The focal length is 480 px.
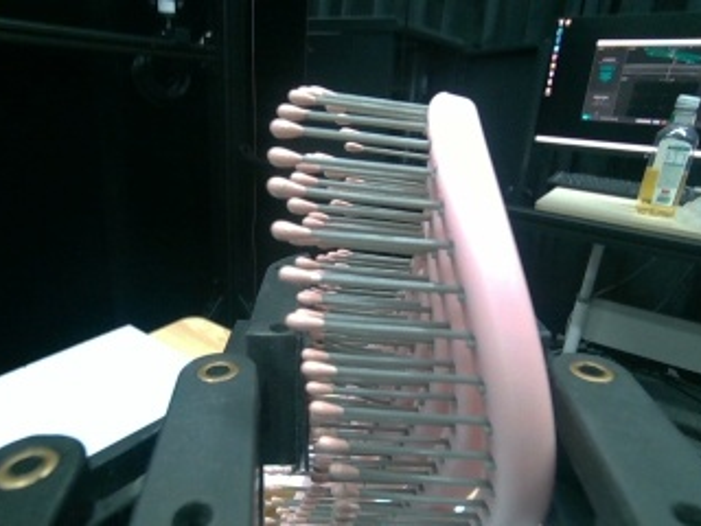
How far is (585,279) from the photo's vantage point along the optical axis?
4.754 feet

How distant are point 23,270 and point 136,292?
0.317 m

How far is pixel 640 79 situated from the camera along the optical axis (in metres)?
1.287

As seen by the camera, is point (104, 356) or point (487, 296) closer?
point (487, 296)

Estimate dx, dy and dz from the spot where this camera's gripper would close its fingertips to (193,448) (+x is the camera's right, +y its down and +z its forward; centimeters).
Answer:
(-2.4, 1.4, -5.6)

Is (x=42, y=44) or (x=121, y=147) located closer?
(x=42, y=44)

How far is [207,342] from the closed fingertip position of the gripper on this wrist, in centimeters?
53.0

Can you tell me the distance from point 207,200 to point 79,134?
440 millimetres

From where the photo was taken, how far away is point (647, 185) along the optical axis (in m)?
1.063

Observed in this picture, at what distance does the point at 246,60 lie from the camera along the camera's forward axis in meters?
1.293

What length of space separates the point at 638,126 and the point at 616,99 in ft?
0.304

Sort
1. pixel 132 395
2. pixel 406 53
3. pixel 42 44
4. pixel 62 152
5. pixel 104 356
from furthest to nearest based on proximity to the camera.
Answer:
pixel 406 53
pixel 62 152
pixel 42 44
pixel 104 356
pixel 132 395

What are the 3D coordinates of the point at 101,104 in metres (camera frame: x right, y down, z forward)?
(-0.609, -0.389, 1.138)

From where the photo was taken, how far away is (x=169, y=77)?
1240mm

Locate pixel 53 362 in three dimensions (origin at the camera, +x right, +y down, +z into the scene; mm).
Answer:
(-320, 107, 497)

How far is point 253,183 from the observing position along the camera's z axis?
1415 millimetres

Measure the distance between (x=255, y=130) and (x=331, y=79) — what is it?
0.292 m

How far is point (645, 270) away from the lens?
4.877 feet

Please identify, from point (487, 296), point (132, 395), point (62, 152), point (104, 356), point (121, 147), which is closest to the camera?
point (487, 296)

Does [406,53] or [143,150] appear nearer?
[143,150]

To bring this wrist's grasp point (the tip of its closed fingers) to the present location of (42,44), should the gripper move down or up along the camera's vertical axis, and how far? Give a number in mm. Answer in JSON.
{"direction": "up", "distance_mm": 452}

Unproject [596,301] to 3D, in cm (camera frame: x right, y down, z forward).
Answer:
(76.2, 11.9, 149.5)

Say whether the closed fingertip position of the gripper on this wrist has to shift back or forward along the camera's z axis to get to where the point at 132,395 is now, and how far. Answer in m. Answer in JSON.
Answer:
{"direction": "forward", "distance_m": 0.349}

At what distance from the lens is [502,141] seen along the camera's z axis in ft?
5.025

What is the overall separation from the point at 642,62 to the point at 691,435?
3.717ft

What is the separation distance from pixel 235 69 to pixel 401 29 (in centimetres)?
47.7

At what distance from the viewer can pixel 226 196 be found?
1.360 metres
